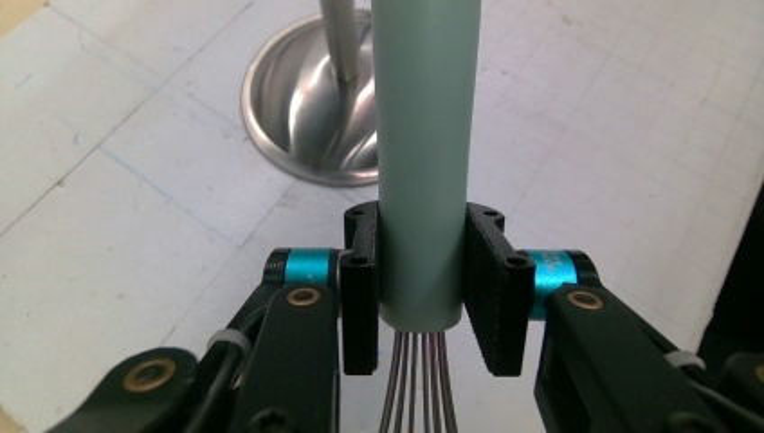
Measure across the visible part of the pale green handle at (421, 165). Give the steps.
True span ≈ 2.0 cm
Endpoints: (379, 165), (467, 165)
Span in the image = 467 − 379 = 88 px
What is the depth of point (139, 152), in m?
0.256
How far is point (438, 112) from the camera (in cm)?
8.2
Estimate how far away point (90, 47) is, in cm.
28.6
